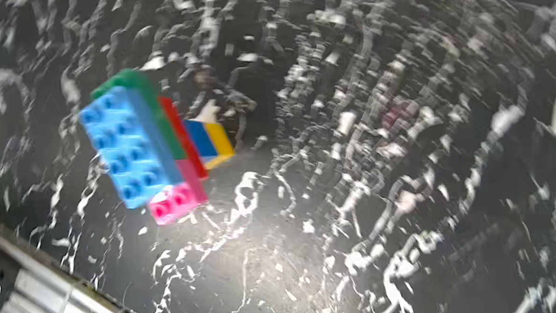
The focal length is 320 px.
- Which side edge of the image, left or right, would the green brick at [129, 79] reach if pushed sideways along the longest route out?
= right
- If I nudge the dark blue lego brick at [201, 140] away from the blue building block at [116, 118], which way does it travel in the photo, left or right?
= right
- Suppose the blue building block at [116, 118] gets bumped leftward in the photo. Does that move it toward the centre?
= no
